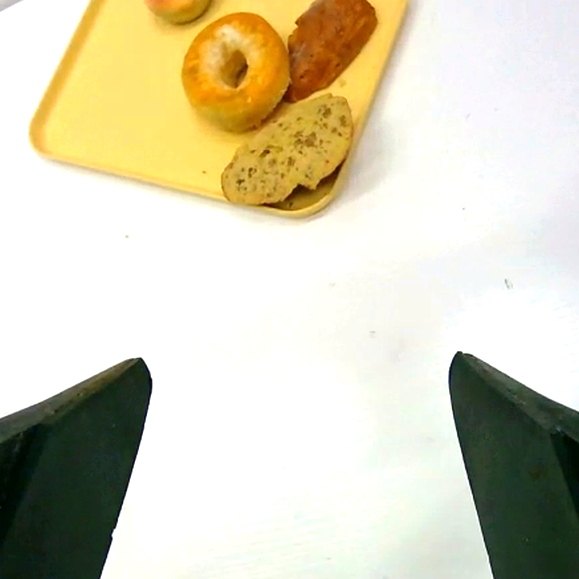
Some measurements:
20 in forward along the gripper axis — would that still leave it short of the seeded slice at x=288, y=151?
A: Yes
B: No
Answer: B
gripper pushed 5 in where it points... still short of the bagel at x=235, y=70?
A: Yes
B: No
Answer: A
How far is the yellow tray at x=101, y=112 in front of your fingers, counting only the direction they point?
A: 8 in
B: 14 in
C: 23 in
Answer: B
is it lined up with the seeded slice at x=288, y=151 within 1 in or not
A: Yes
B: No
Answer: B
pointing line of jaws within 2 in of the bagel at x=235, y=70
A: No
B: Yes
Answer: A
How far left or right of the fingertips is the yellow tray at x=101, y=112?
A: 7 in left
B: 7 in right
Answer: A
